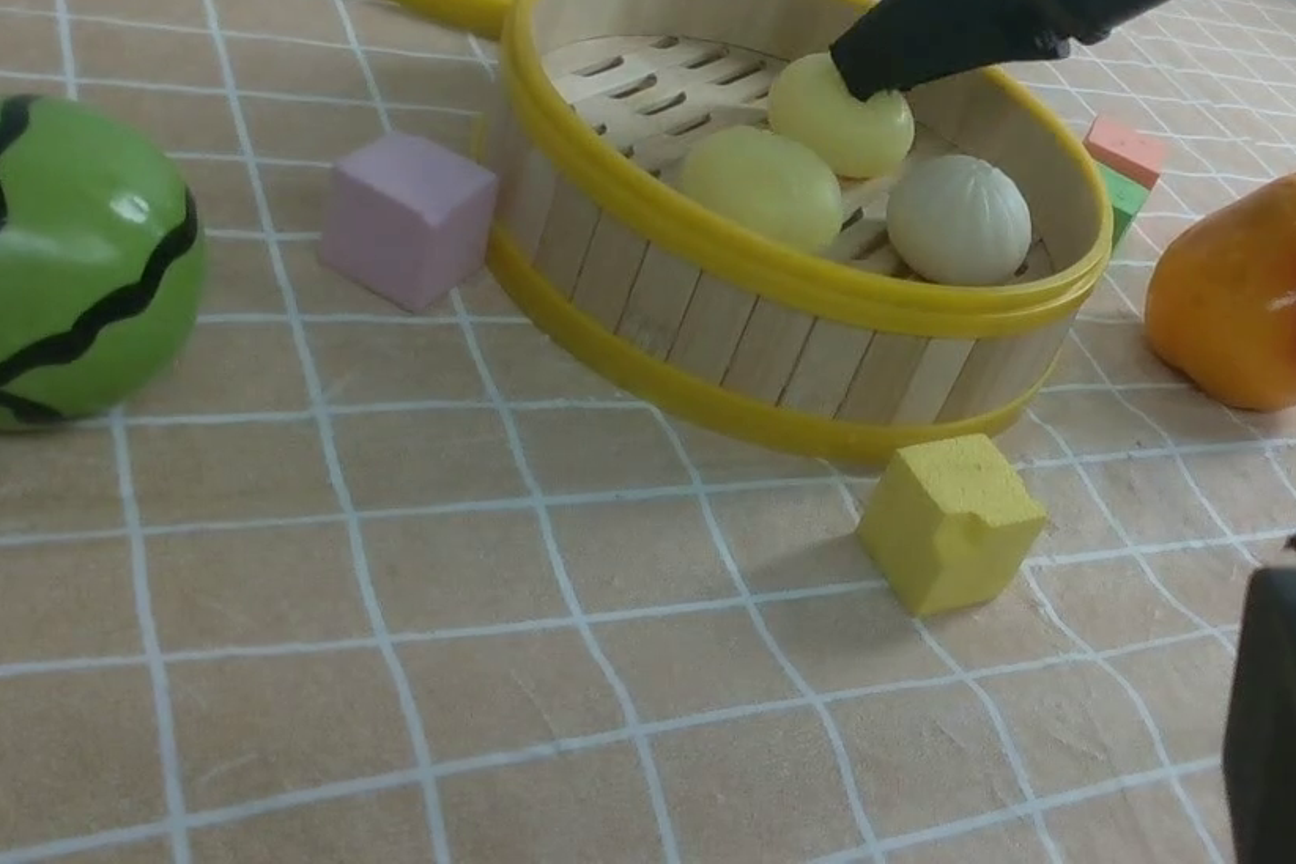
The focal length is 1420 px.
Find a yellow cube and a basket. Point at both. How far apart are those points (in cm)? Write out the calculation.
Yellow cube: at (950, 523), depth ~ 38.9 cm
Basket: at (832, 358), depth ~ 41.9 cm
Offset in the image plane ~ 5.5 cm
Depth offset = 41.9 - 38.9 = 3.0 cm
Distance = sqrt(offset in the image plane**2 + depth offset**2) = sqrt(5.5**2 + 3.0**2) = 6.3 cm
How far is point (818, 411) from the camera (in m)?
0.43
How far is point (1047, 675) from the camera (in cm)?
39.8
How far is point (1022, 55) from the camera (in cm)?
49.2
